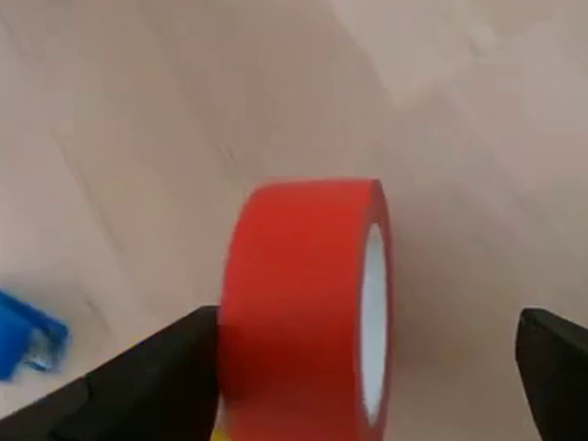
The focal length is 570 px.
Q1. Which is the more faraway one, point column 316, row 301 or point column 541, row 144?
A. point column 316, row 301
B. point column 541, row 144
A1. B

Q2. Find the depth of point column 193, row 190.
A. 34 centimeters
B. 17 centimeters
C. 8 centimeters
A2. B

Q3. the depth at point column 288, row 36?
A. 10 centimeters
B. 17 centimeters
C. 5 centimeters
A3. B

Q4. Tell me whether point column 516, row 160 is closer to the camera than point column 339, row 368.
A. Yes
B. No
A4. B

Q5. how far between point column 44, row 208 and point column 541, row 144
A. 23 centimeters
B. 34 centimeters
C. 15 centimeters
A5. C

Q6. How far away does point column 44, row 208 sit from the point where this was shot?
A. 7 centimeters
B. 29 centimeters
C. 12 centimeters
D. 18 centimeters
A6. D

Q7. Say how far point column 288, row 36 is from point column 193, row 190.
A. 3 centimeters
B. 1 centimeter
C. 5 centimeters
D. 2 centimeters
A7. C

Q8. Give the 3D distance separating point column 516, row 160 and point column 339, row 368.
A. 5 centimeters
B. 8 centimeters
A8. B

